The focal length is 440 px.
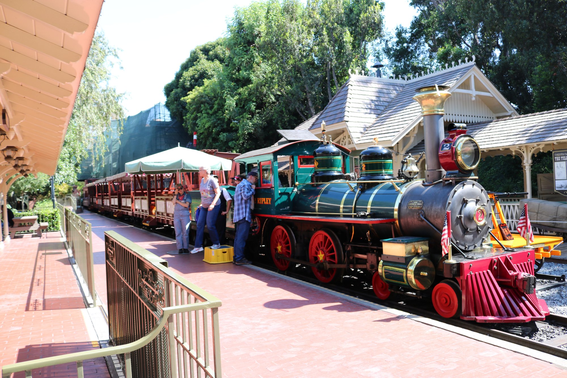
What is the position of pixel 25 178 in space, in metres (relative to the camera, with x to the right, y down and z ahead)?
(-11.91, -0.50, 20.16)

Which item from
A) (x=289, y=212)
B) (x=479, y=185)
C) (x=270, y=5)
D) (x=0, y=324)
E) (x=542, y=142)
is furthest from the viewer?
(x=270, y=5)

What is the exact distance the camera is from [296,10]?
2623 cm

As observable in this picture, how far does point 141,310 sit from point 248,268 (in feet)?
18.0

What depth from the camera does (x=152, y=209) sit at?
17609 millimetres

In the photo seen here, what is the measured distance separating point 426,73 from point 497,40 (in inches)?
194

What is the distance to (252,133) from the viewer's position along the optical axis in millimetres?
29625

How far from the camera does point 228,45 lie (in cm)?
3300

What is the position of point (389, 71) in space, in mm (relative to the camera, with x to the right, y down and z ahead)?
(7642, -8405, 31281)

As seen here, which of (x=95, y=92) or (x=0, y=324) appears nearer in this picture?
(x=0, y=324)

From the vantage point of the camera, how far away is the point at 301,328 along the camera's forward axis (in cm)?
502

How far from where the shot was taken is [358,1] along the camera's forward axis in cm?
2673

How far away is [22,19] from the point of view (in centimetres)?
317

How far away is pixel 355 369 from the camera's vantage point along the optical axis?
386 cm

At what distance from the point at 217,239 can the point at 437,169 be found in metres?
5.23

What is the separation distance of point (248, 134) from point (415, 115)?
669 inches

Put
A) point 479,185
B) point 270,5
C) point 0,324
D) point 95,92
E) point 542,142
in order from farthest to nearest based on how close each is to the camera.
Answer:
point 270,5, point 95,92, point 542,142, point 479,185, point 0,324

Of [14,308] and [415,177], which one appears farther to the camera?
[415,177]

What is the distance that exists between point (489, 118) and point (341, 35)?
38.3ft

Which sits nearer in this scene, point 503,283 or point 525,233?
point 503,283

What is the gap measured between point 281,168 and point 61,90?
20.4 ft

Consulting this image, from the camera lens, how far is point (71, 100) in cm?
523

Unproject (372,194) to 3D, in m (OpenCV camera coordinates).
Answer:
(1.48, 0.10, 7.27)
